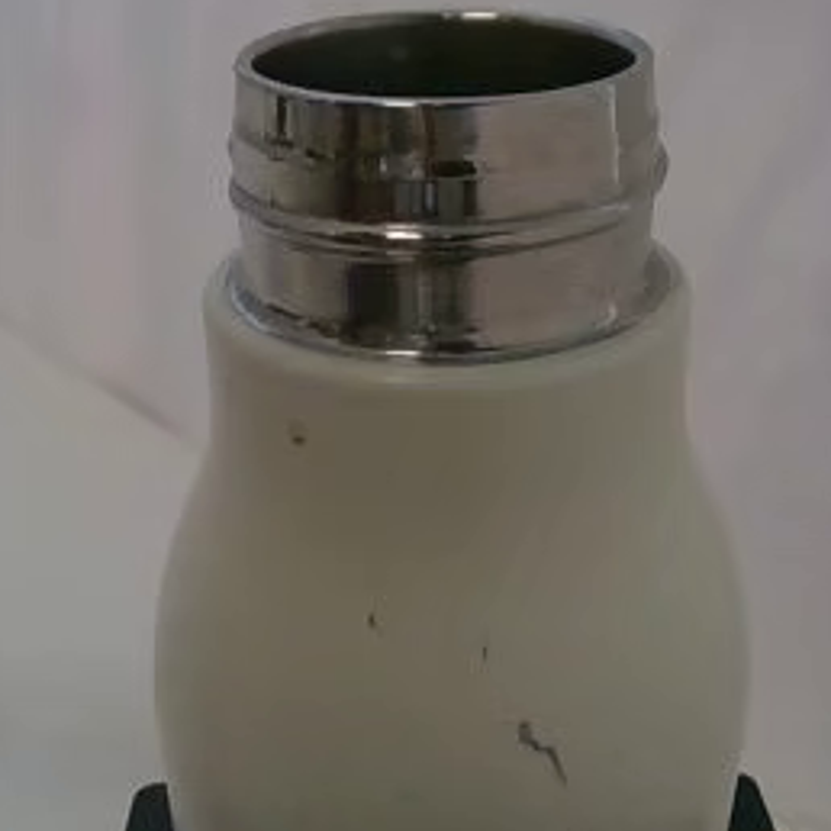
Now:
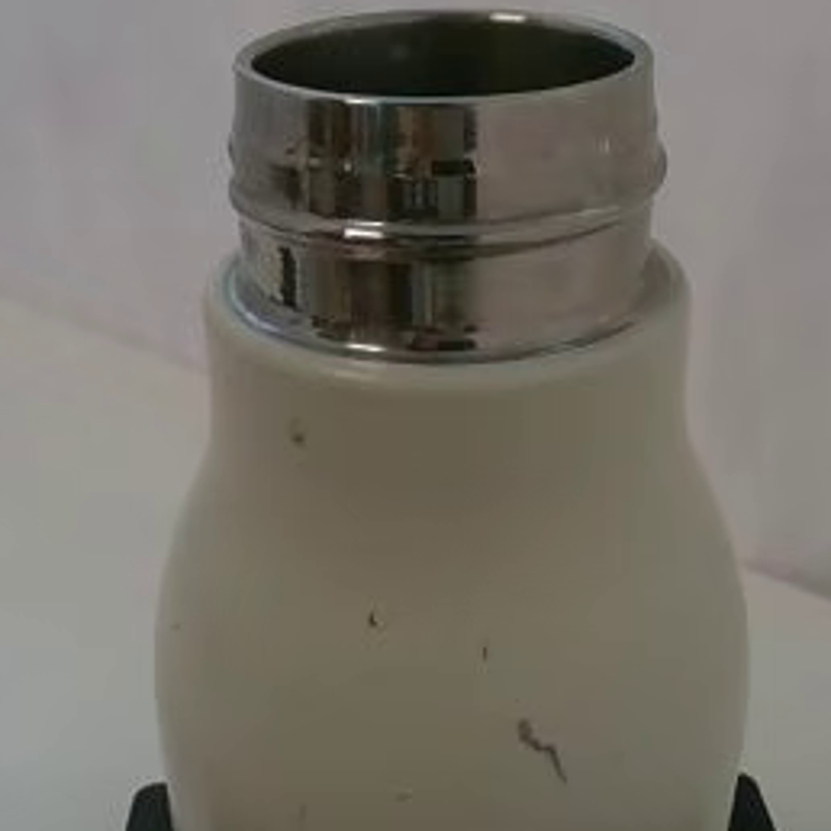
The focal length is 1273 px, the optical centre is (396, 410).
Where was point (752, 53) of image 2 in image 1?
hidden
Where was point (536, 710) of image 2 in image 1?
moved
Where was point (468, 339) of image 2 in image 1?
moved
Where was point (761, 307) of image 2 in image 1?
hidden
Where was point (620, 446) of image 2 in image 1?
moved
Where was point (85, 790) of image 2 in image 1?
out of view
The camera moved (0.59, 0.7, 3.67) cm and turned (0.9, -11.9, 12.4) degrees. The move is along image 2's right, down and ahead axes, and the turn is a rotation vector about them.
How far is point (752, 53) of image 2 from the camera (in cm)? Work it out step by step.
Match in image 1: hidden, so can't triangulate
Depth by eye ~ 40.3 cm
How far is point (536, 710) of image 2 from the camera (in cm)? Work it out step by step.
Match in image 1: it moved, so can't triangulate
Depth by eye ~ 12.1 cm
